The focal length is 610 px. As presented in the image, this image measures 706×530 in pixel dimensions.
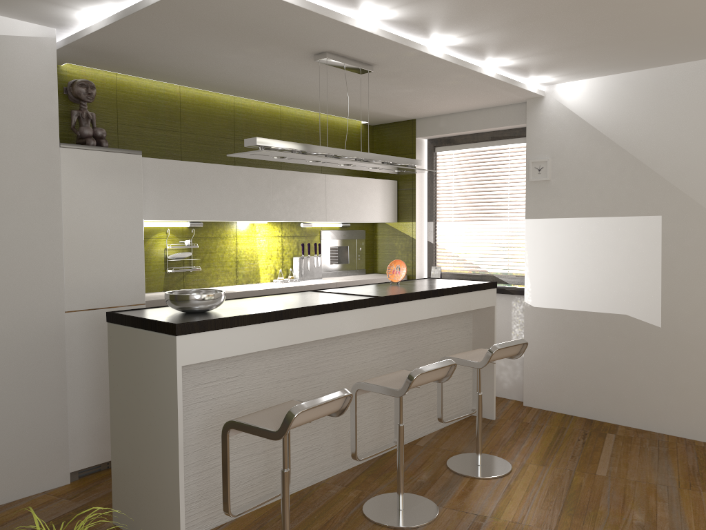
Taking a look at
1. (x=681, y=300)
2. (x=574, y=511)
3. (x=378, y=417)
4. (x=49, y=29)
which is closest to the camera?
(x=574, y=511)

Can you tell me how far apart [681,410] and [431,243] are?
273 centimetres

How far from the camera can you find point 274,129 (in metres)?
5.51

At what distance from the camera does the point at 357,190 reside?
5.88m

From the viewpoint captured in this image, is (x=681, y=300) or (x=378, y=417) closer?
(x=378, y=417)

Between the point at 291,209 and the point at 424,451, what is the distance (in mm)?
2273

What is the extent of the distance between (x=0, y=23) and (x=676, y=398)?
510 cm

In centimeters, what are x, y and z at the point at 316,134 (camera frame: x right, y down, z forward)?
(-36, -126, 590)

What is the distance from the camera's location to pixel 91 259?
383cm

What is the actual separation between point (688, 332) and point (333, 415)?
308 centimetres

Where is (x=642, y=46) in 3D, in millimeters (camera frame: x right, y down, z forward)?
(1913, -1440, 4034)

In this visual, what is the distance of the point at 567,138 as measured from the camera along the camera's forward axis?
5.03 meters

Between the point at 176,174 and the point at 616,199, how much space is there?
3361 millimetres

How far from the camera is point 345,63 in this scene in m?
3.95

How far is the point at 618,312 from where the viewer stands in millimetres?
4821

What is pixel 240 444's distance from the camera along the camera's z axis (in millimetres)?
3316

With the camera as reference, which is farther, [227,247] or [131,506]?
[227,247]

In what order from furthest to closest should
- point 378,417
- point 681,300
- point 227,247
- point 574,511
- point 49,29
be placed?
point 227,247 > point 681,300 > point 378,417 > point 49,29 > point 574,511

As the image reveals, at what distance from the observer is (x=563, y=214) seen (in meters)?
5.08

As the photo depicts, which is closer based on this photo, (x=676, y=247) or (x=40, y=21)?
(x=40, y=21)

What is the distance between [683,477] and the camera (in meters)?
3.82

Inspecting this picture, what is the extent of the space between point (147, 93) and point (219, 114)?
0.65 meters

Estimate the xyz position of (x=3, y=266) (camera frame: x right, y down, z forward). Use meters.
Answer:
(-1.97, 0.01, 3.46)
